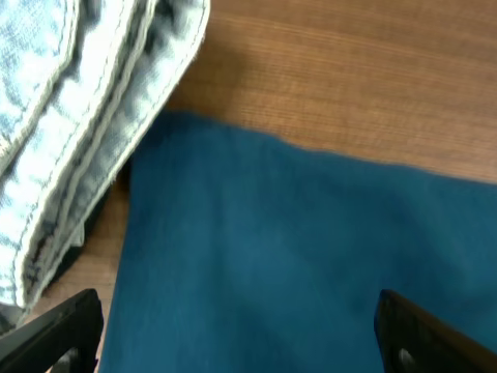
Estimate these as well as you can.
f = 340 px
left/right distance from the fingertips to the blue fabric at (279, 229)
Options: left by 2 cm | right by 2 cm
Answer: right by 2 cm
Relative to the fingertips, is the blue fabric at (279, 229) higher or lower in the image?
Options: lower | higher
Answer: higher
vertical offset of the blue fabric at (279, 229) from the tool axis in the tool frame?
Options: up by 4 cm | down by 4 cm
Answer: down by 4 cm
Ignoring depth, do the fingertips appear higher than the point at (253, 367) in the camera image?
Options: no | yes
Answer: yes
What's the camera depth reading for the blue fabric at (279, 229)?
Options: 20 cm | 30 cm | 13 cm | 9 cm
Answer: 20 cm
